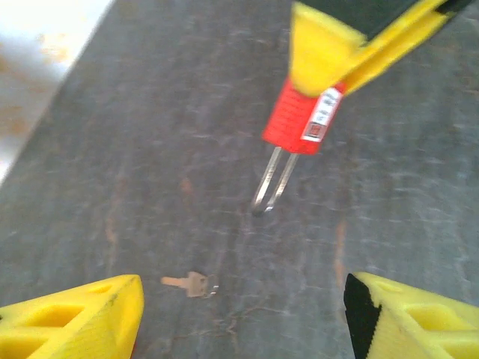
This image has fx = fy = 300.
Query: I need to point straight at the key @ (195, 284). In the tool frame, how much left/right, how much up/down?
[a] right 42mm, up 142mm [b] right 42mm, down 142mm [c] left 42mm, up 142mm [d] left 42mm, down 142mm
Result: d
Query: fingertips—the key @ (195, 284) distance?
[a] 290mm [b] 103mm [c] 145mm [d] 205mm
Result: d
